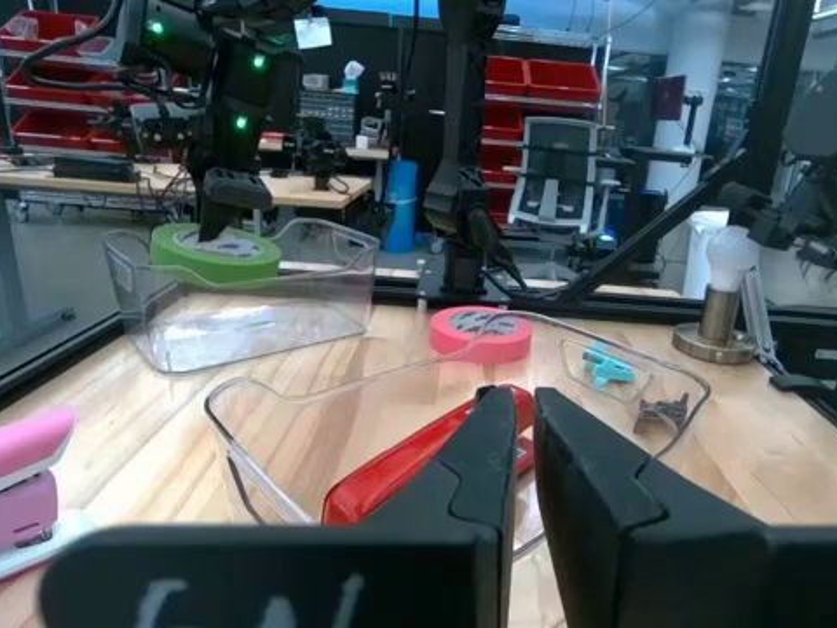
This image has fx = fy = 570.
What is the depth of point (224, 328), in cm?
55.4
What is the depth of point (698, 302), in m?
0.82
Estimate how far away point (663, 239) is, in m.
0.78
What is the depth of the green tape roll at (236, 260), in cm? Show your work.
Actual span: about 11.4 cm
Opposite edges: (151, 249), (277, 265)
Span in the image = sqrt((277 - 151)^2 + (265 - 249)^2) = 127 px
Distance = focal length * actual span / span in the image = 570 * 11.4 / 127 = 51.2 cm
